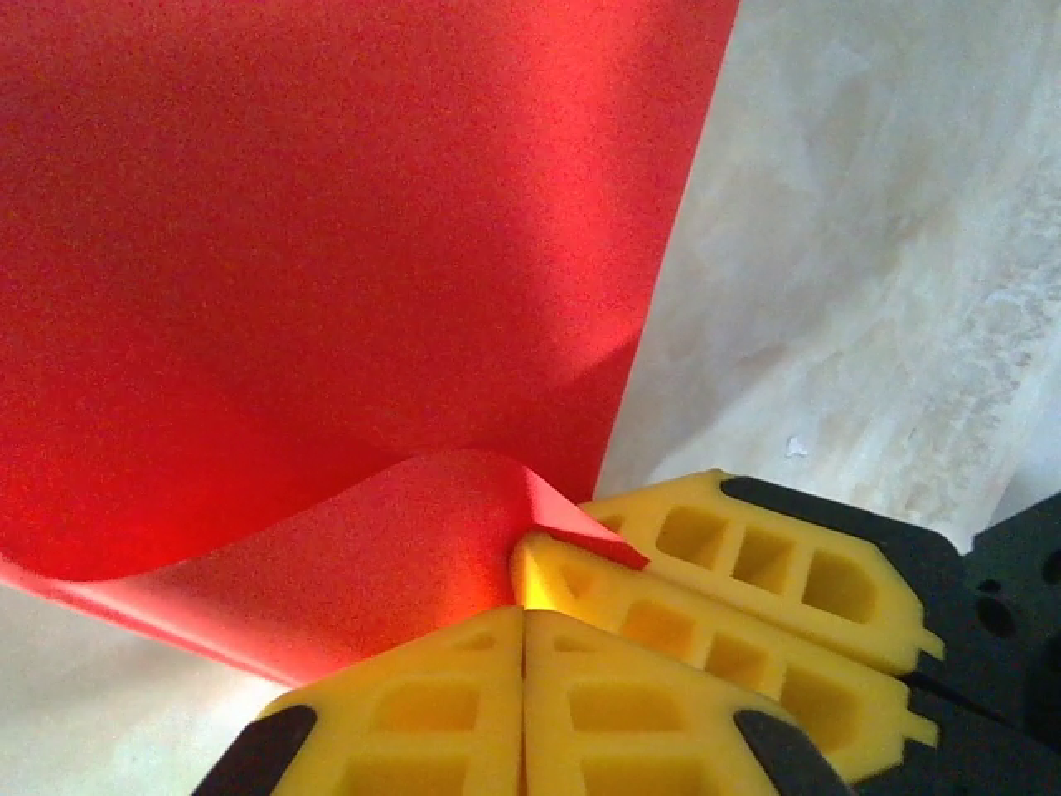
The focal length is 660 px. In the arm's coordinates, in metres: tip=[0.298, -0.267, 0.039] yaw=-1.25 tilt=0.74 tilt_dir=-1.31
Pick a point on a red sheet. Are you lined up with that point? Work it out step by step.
Red sheet: at (329, 241)
Going straight down, the gripper lands at: (448, 574)
Gap right in the picture ≈ -0.010 m
Gap up in the picture ≈ 0.055 m
Picture right, in the arm's axes = (cos(yaw), sin(yaw)) = (cos(-1.25), sin(-1.25)) = (0.315, -0.949)
Picture up, in the arm's axes = (-sin(yaw), cos(yaw)) = (0.949, 0.315)
Move = gap right * picture right + gap up * picture up = -0.010 * (0.315, -0.949) + 0.055 * (0.949, 0.315) = (0.049, 0.027) m
Goal = tip + move = (0.298, -0.267) + (0.049, 0.027) = (0.347, -0.240) m
Length of the move = sqrt(0.049^2 + 0.027^2) = 0.056 m
Lined up (within 0.02 m)? 0.056 >= 0.02, so no
